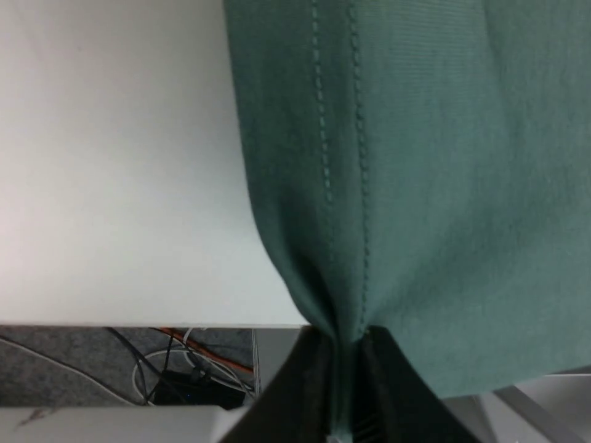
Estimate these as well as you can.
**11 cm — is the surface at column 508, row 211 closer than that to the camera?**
no

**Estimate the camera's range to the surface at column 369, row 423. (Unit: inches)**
approximately 4 in

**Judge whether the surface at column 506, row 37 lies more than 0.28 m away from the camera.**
no

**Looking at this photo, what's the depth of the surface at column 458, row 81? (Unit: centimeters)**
approximately 13 cm

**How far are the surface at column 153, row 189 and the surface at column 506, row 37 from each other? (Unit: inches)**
approximately 4 in

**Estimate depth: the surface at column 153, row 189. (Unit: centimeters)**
approximately 15 cm

